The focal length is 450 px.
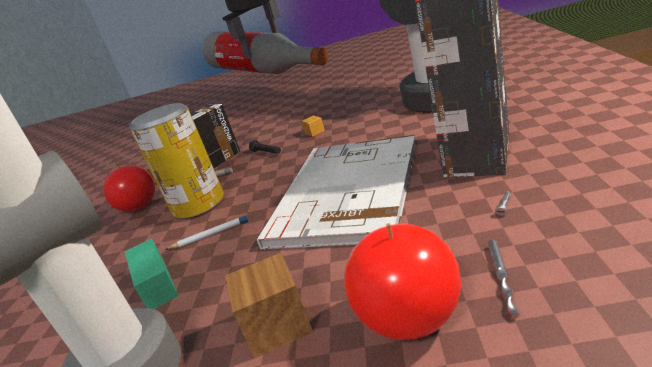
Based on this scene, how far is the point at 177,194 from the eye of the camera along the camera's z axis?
1.675 feet

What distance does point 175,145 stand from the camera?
48.8cm

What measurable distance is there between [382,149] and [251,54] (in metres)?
0.436

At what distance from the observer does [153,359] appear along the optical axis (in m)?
0.301

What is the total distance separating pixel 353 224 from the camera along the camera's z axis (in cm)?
40.7

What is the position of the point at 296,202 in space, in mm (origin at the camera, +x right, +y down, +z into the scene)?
(-31, 19, 472)

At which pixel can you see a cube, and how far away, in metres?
(267, 305), 0.302 metres

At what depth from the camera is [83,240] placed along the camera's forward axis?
10.98 inches

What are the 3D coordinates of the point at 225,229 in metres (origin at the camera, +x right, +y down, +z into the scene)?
(-0.106, 0.048, 0.482)

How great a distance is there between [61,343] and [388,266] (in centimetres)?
30.3

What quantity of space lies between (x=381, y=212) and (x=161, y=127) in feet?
0.810

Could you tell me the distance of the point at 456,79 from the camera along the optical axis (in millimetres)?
404

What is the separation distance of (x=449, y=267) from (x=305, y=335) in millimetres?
117

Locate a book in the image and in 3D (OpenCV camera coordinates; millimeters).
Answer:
(343, 194), at (17, 11, 459)

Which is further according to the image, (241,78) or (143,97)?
(143,97)

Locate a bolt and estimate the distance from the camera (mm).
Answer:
(502,207), 377 mm

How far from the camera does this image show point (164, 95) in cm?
120.7

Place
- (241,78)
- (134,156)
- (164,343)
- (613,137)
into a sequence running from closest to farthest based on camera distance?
(164,343)
(613,137)
(134,156)
(241,78)

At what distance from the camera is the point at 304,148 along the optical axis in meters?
0.626

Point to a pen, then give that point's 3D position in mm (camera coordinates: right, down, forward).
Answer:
(209, 232), at (-123, 52, 478)

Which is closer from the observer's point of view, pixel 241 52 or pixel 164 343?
pixel 164 343
